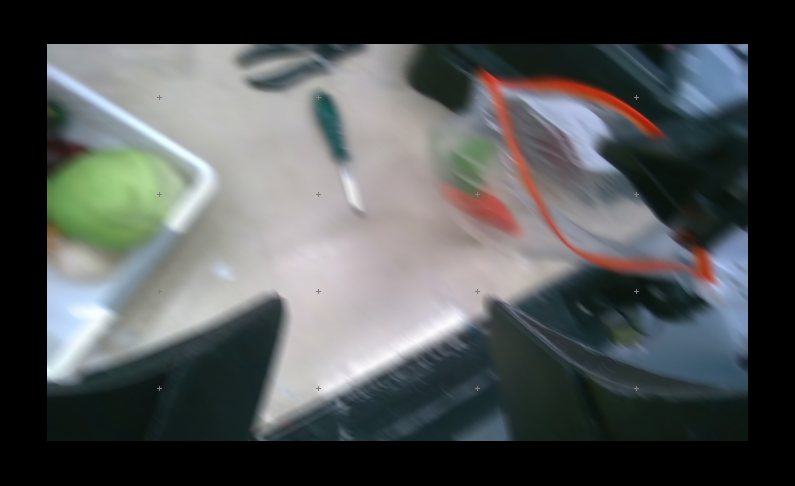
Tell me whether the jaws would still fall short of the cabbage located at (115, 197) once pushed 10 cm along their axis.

yes

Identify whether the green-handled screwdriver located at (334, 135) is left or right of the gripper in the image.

left

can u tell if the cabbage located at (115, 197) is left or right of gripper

left

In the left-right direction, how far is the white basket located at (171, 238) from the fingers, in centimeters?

19.3 left

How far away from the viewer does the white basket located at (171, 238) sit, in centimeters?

30.8

